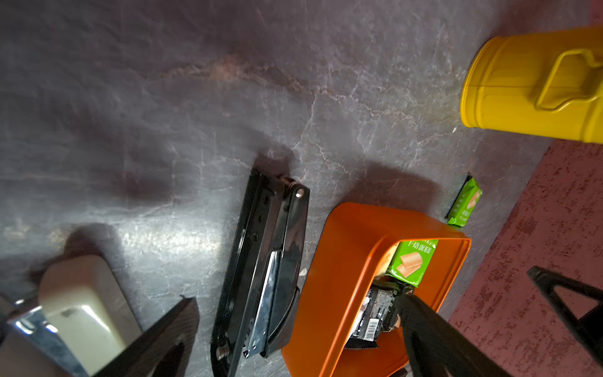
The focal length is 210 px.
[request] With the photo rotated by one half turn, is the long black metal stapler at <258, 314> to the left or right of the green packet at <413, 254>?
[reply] right
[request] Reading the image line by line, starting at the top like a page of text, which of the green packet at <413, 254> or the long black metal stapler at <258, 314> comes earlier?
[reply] the green packet
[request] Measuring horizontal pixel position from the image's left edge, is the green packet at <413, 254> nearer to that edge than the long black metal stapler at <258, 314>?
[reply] no
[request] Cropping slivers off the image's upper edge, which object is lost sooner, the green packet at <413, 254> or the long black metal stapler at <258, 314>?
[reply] the green packet
